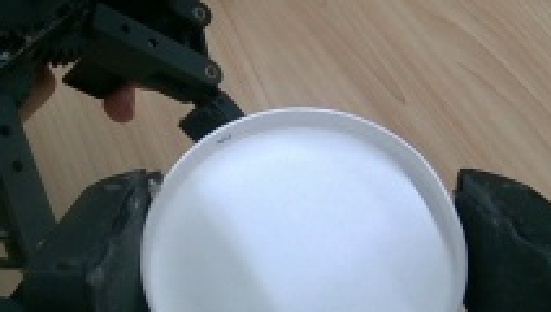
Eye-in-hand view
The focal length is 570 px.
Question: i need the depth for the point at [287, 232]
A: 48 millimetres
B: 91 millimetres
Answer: B

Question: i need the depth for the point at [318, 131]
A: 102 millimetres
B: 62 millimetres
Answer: A

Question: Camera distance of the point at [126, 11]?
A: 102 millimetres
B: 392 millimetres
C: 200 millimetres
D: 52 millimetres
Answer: C

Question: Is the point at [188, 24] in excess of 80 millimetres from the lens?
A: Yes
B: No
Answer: A

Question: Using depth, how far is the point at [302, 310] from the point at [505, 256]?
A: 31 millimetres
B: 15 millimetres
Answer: A

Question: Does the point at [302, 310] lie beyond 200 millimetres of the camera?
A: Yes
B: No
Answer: B

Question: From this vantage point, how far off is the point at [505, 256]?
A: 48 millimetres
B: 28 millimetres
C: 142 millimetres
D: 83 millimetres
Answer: D

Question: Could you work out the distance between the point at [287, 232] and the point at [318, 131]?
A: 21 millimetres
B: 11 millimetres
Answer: A

